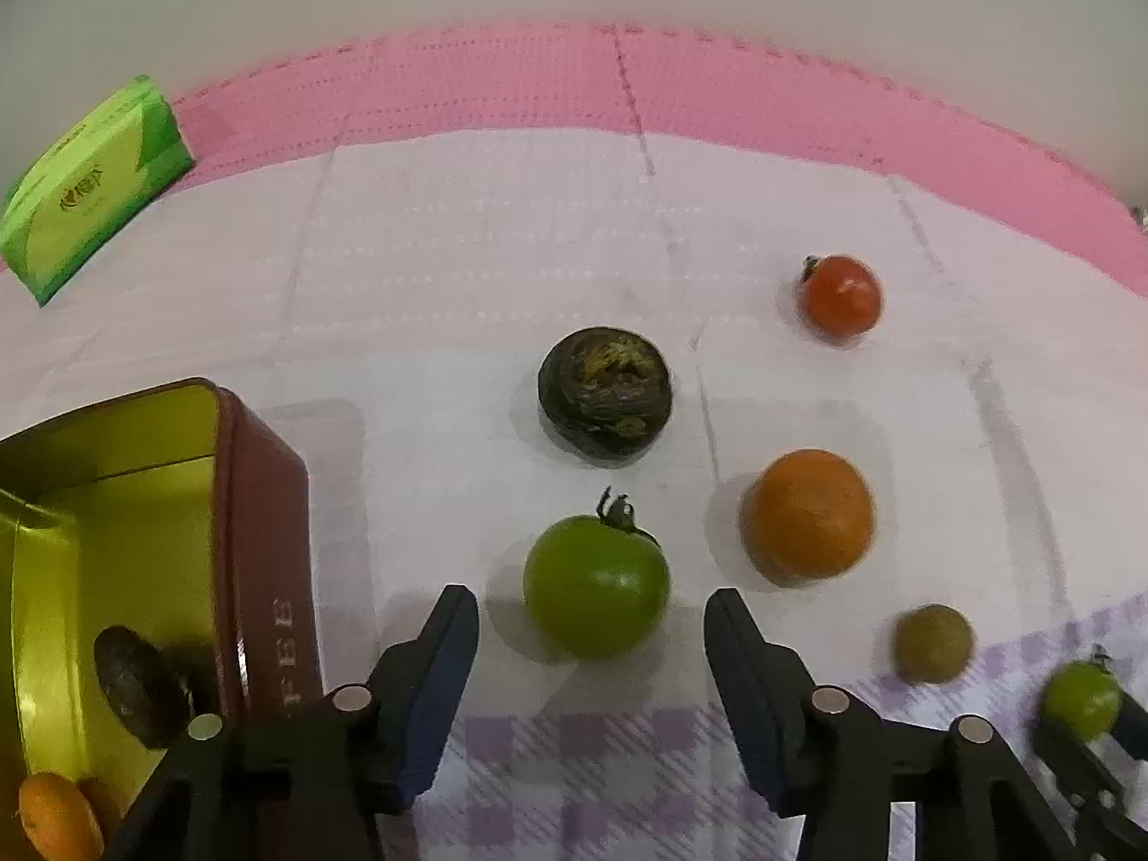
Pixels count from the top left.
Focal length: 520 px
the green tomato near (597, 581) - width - 1.3 inches
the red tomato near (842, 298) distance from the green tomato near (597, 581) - 5.2 inches
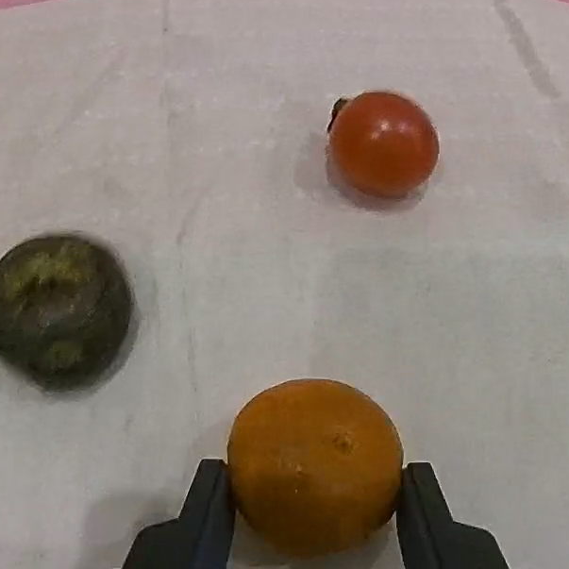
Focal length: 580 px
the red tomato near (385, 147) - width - 1.2 inches
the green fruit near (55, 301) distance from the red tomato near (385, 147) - 3.7 inches
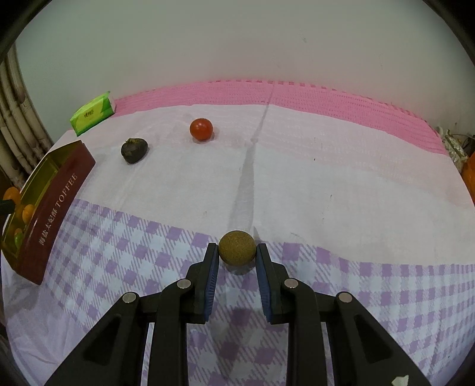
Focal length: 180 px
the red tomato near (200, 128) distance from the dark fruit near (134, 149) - 3.7 inches
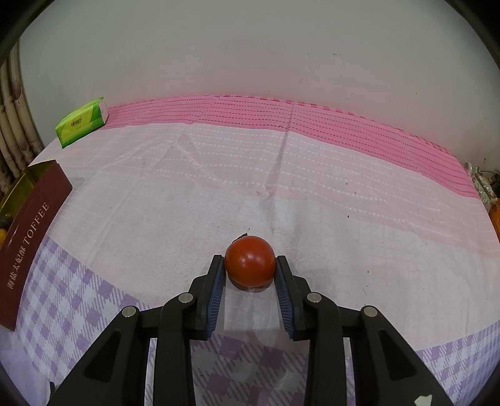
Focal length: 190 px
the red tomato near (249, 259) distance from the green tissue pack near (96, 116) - 18.3 inches
